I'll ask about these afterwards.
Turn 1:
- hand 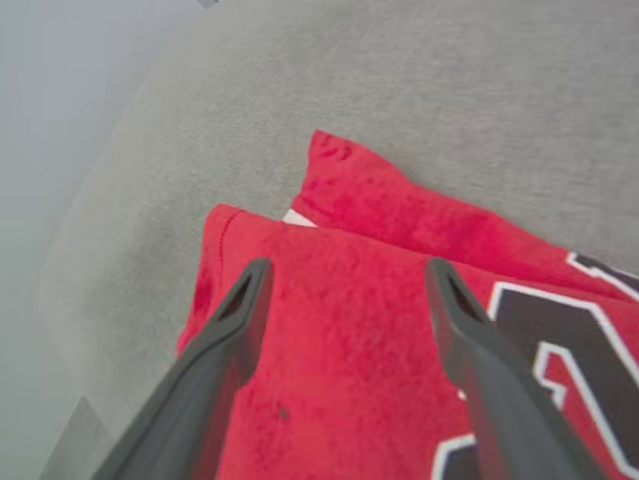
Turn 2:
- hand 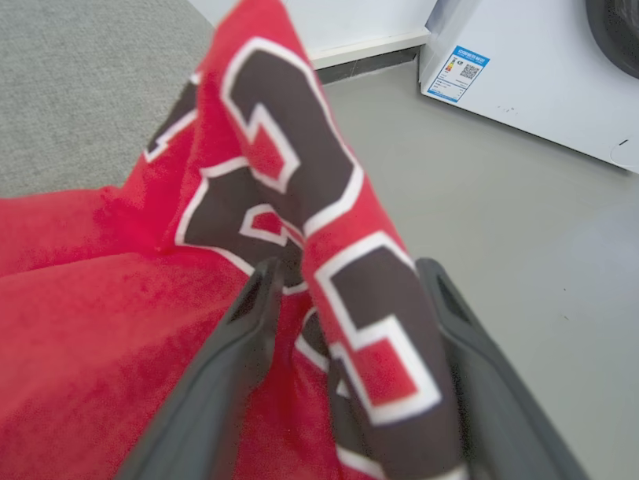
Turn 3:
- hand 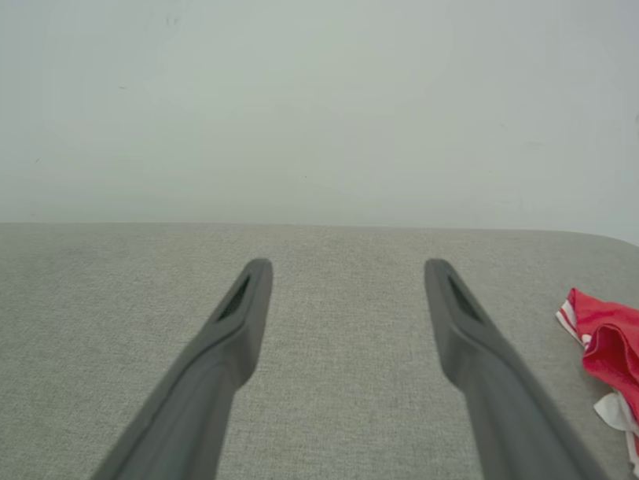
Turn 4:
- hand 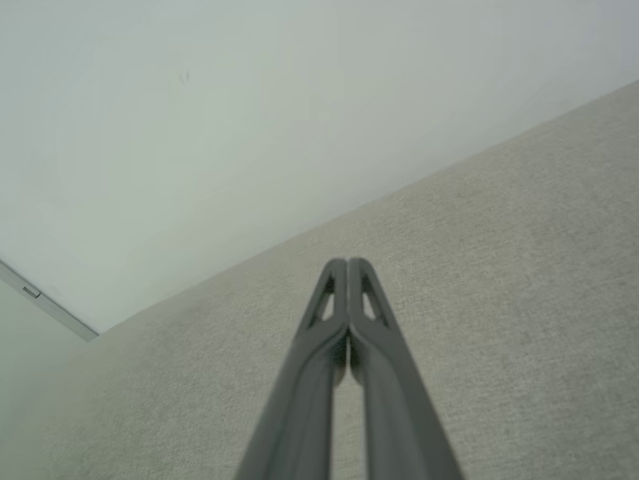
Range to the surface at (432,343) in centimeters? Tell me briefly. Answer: 24.7 cm.
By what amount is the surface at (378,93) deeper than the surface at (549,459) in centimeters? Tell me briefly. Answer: Around 39.3 cm deeper.
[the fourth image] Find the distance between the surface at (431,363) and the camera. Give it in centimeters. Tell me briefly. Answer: About 23.6 cm.
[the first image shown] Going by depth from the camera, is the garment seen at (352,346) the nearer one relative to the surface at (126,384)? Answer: yes
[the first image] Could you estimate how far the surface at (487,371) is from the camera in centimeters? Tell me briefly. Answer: About 6.8 cm.
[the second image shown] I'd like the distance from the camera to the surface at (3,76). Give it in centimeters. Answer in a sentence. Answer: That's 15.8 cm.
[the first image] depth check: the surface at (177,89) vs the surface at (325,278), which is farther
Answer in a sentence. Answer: The surface at (177,89) lies farther out.
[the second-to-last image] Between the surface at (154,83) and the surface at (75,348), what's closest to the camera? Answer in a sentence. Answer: The surface at (75,348) is the nearer one.
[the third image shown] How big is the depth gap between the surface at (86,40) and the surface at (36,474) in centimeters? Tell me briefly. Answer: 36.1 cm, approximately.
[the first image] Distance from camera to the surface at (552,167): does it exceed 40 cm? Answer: no
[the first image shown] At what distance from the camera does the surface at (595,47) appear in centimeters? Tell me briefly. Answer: Around 17.4 cm.
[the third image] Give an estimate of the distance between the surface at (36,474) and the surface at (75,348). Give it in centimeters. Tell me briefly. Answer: About 10.5 cm.
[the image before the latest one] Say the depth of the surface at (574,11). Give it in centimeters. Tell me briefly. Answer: Close to 48.3 cm.
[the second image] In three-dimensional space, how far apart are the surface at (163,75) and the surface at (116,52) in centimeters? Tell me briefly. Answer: 2.5 cm or so.
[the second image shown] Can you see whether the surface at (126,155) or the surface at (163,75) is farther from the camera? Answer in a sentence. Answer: The surface at (163,75), it's more distant.
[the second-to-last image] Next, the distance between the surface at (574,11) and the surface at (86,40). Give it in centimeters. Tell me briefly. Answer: About 70.0 cm.
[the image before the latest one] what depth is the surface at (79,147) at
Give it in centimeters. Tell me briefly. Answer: Roughly 68.2 cm.
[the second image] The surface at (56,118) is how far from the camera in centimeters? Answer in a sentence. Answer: I'd estimate 15.5 cm.
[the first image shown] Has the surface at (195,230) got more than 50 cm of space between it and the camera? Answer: no
